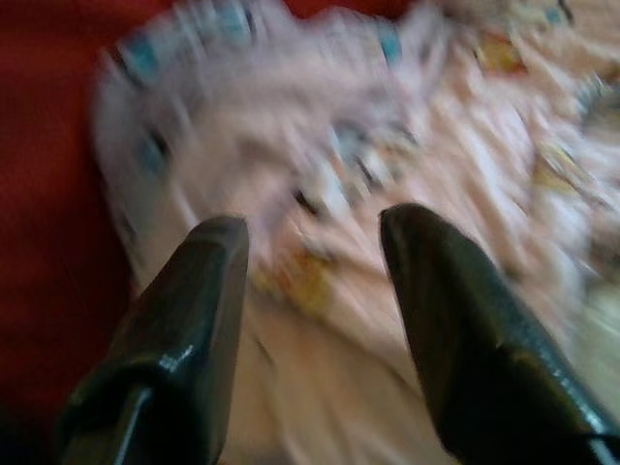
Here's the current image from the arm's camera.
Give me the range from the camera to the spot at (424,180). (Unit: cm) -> Relative to the camera, the spot at (424,180) sits at a depth of 29.8 centimetres.
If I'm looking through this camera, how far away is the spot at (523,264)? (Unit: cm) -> In this image, the depth of the spot at (523,264) is roughly 25.7 centimetres.
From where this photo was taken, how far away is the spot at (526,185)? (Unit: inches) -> From where the picture was taken, the spot at (526,185) is about 11.6 inches away.
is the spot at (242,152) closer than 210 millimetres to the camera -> No.
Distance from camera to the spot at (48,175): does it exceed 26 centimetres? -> Yes.
